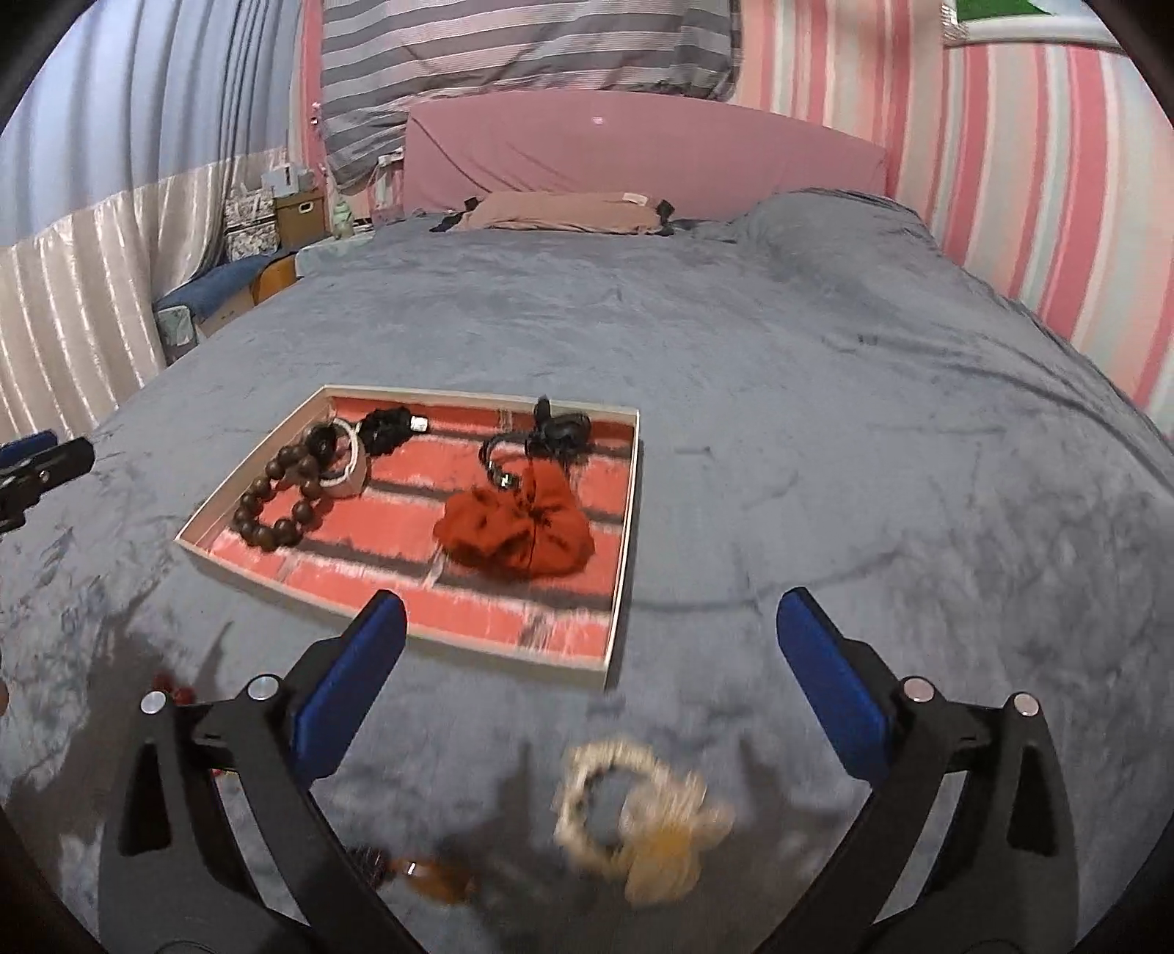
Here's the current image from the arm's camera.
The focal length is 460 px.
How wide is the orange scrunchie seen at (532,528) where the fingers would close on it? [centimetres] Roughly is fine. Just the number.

6

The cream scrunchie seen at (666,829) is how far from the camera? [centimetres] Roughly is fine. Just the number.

15

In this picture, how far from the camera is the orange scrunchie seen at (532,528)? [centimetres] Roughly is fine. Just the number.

28

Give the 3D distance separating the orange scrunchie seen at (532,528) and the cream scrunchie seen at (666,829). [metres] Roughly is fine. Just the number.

0.19

